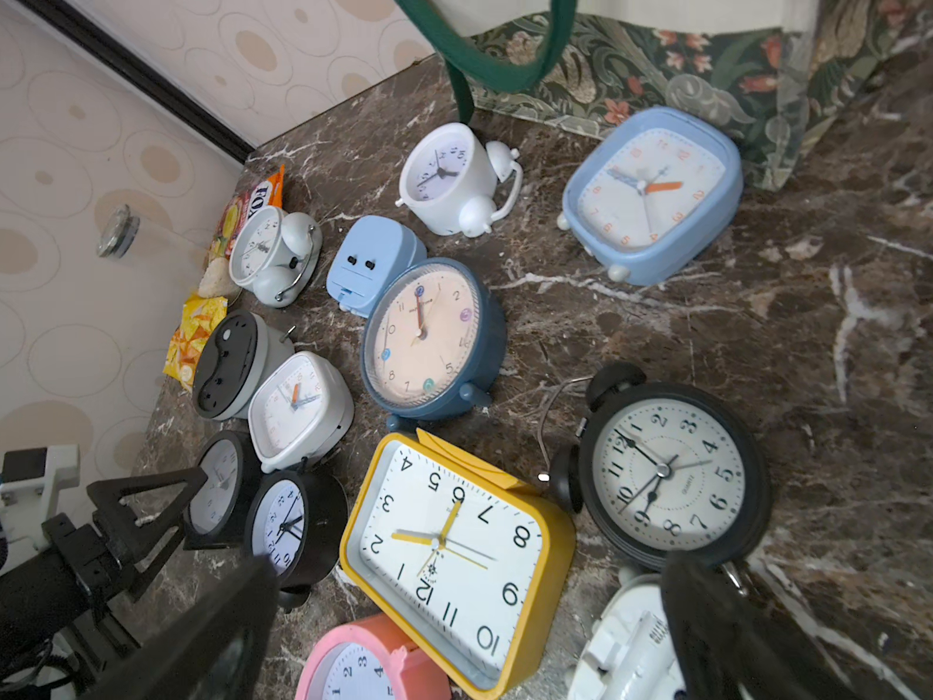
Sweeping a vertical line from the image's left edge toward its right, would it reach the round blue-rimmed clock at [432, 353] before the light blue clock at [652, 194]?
yes
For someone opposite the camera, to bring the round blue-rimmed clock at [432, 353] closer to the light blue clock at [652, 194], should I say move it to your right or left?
left
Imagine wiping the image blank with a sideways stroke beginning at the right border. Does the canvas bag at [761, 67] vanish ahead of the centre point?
yes
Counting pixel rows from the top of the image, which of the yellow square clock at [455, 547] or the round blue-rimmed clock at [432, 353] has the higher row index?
the yellow square clock
